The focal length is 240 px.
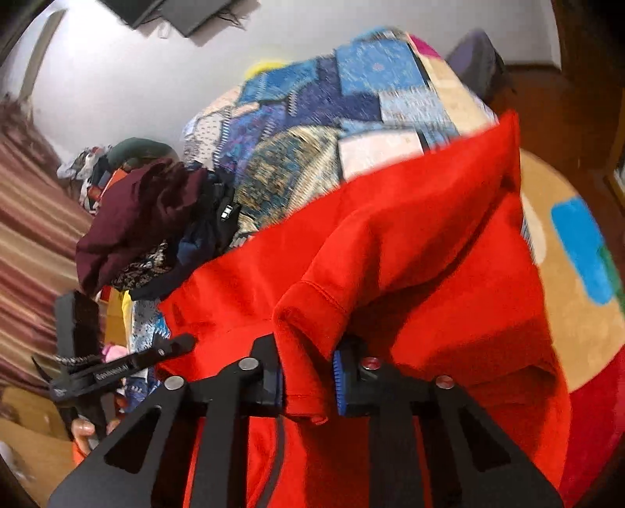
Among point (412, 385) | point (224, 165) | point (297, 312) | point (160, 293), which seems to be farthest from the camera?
point (224, 165)

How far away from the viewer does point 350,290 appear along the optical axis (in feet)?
0.318

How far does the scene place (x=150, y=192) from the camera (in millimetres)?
285

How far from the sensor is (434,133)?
0.204 m

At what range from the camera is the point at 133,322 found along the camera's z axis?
0.444 m

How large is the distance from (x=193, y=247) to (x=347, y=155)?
25.0cm

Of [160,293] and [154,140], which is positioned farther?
[154,140]

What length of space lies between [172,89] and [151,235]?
1.338 metres

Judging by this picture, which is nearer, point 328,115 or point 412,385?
point 412,385

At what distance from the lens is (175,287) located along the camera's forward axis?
1.227ft

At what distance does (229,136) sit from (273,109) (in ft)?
0.425

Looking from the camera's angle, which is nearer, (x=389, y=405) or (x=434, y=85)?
(x=389, y=405)

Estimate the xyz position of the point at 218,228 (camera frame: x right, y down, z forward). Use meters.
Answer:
(-0.141, -0.051, 0.370)

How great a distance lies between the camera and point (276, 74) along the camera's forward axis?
0.536 metres

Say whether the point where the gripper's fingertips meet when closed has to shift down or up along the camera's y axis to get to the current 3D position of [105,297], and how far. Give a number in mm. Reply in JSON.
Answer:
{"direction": "down", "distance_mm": 148}

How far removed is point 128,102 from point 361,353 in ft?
5.887

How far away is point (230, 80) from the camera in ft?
3.414

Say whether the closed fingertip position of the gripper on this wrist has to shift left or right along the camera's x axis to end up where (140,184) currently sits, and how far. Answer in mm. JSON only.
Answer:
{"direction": "left", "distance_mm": 236}

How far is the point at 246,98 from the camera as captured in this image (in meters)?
0.545

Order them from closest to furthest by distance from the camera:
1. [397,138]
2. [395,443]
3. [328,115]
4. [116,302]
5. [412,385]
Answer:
[395,443], [412,385], [397,138], [328,115], [116,302]

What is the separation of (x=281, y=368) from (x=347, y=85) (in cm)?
56.8

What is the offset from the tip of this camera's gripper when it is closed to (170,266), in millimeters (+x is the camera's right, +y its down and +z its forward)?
(-211, -26, 204)

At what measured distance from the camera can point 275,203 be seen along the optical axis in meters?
0.310

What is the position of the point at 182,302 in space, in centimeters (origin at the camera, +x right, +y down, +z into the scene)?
(-17.8, 6.3, 31.4)

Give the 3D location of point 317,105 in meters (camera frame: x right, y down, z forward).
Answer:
(0.028, -0.336, 0.445)

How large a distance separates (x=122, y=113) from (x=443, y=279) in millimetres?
1866

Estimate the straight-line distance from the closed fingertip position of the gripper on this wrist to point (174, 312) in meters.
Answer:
0.270
